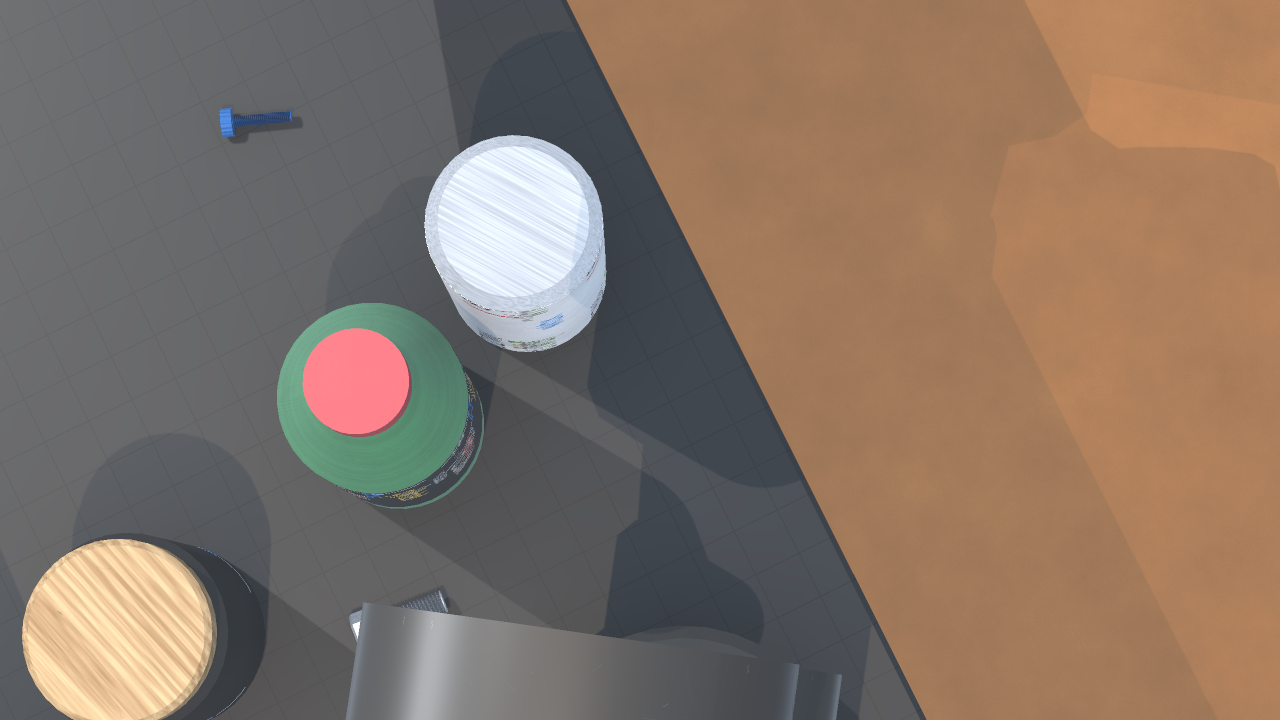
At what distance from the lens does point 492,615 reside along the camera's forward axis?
105.9 centimetres

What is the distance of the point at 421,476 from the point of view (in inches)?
37.18

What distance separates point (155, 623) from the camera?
0.936 m

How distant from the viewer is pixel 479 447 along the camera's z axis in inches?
41.58

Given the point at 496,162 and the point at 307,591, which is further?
the point at 307,591

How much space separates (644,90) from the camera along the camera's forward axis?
1797 mm

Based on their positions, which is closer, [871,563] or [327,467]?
[327,467]

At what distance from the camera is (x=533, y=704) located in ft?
1.756

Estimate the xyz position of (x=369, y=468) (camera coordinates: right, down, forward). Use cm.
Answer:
(-7.9, 3.2, 92.9)

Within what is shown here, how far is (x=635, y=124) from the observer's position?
179.5cm

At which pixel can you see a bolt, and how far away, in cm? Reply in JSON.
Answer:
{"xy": [249, 120], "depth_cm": 106.8}

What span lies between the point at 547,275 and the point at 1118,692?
90.7cm

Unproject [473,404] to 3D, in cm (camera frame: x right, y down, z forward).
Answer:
(-5.2, 1.4, 99.1)

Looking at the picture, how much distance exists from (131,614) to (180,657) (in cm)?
1.9

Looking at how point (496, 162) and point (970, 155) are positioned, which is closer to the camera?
point (496, 162)

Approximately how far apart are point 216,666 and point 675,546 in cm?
17.9

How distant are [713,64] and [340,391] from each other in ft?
3.061

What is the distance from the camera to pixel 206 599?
93.9cm

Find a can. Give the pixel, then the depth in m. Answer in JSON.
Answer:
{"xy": [518, 241], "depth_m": 0.936}
